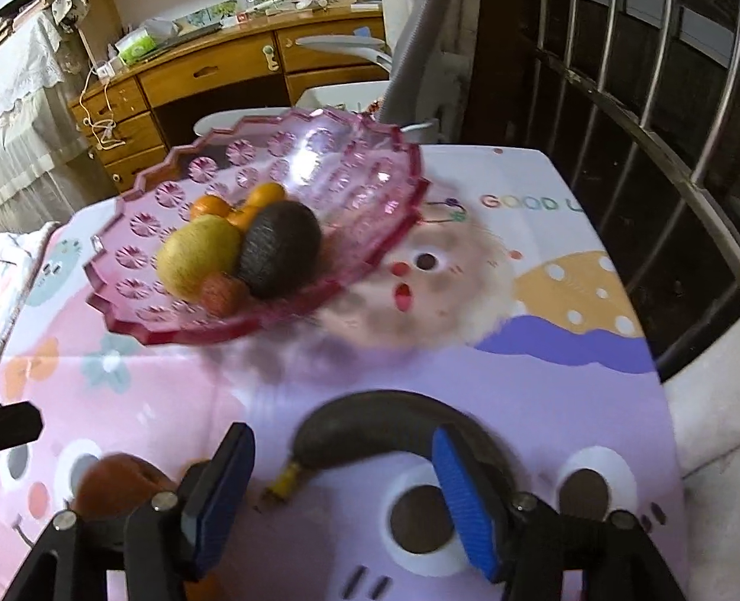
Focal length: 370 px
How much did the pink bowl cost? Can't tell from the photo.
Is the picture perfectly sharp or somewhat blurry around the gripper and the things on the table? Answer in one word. Blurry
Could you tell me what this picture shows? A gripper with blue-padded fingers reaches over a table with a cartoon-patterned cover, where a dark banana lies in front of a pink bowl of fruit, with a wooden desk in the background.
Where along the depth axis is the wooden desk at [223, 69], counting from the camera? (in cm) Digits only. 89.6
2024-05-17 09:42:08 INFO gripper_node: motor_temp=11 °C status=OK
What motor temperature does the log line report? The log line reports a motor temperature of 11 °C.
